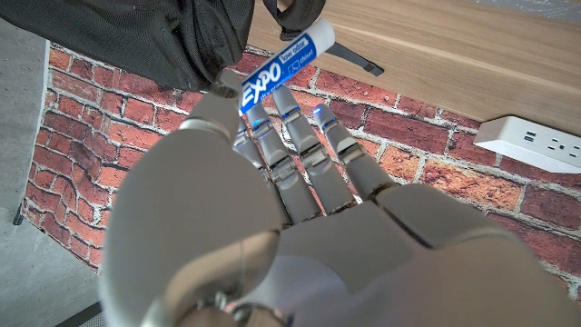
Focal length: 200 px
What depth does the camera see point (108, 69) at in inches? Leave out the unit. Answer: 28.8
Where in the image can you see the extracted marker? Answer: (283, 66)
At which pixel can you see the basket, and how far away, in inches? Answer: Can't see any basket.
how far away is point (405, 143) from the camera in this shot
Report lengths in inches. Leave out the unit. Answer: 18.5
